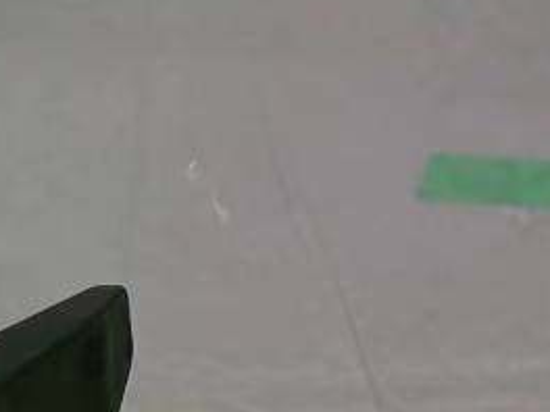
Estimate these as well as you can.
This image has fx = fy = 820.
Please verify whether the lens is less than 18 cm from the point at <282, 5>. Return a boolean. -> False
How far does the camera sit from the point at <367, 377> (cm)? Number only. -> 30.1
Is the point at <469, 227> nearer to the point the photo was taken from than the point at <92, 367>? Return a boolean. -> False
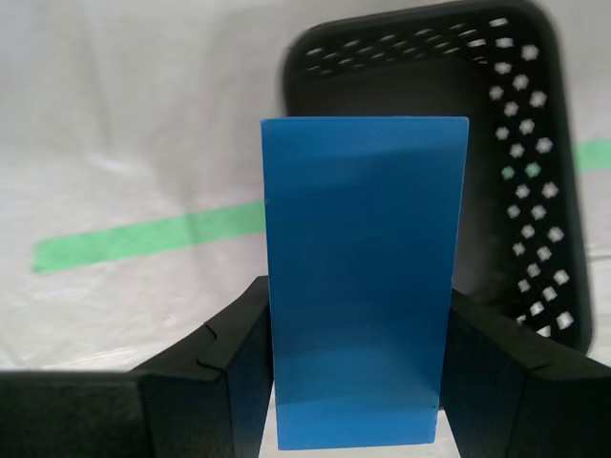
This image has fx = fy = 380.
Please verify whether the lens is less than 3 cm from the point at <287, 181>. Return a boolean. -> False
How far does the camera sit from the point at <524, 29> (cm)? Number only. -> 18.1
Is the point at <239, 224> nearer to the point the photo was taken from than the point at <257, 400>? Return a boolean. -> False
